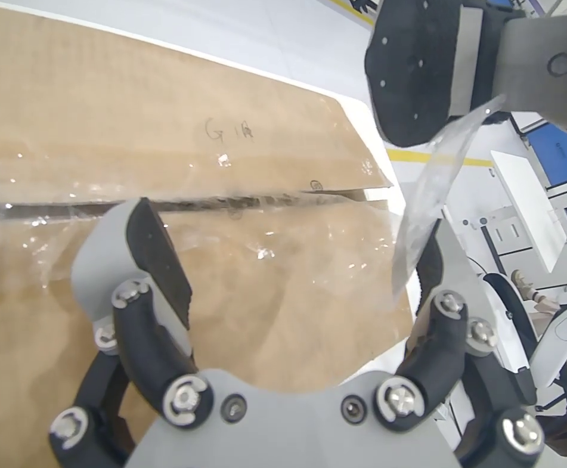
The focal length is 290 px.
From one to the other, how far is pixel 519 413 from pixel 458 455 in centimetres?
1.8

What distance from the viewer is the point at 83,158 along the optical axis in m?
0.126

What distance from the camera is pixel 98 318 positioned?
8.8cm

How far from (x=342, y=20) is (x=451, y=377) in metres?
2.868

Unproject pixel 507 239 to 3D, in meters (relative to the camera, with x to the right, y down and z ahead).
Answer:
(2.011, 0.057, 2.456)

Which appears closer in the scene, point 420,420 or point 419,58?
point 420,420

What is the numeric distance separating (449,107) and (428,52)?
3.0 centimetres

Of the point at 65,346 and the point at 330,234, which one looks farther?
the point at 330,234

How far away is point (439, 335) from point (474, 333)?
0.013m

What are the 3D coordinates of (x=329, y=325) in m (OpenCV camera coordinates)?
(0.031, 0.060, 0.192)

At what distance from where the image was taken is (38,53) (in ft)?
0.428

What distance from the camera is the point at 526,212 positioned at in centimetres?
127.2

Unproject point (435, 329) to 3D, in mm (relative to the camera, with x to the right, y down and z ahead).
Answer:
(41, 26, 77)

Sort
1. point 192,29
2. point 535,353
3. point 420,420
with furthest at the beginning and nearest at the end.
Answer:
point 535,353, point 192,29, point 420,420

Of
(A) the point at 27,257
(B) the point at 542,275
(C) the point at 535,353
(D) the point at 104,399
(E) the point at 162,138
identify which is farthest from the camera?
(B) the point at 542,275

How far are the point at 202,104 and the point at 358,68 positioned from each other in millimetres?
2362

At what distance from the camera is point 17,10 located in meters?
0.130

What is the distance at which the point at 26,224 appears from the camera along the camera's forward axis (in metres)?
0.107

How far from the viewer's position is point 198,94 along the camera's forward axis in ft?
0.595

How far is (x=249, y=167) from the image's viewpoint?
0.591 ft

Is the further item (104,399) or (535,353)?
(535,353)

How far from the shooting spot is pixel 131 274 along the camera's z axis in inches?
3.44

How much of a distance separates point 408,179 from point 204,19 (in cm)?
167.5
